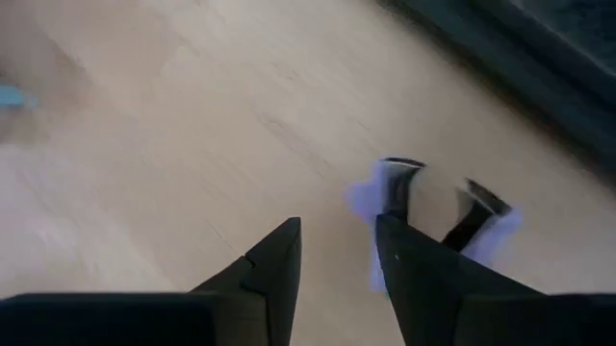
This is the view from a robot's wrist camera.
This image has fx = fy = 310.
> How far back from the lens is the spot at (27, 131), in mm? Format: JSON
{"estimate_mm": 163}
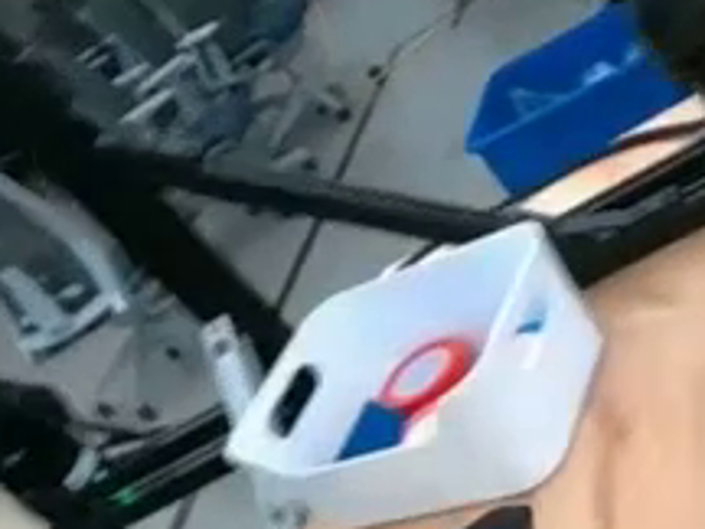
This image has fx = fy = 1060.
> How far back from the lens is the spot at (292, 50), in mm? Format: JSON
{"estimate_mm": 5252}
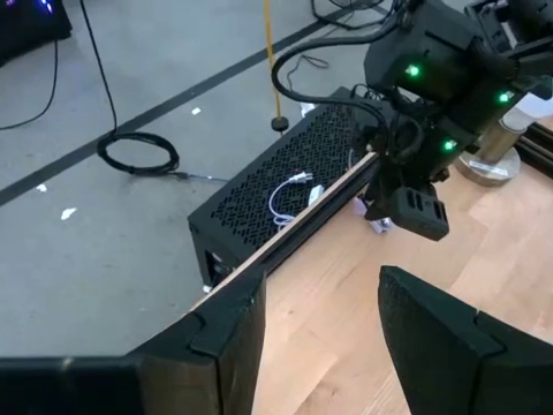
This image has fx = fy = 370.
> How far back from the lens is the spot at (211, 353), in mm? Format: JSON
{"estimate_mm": 59}
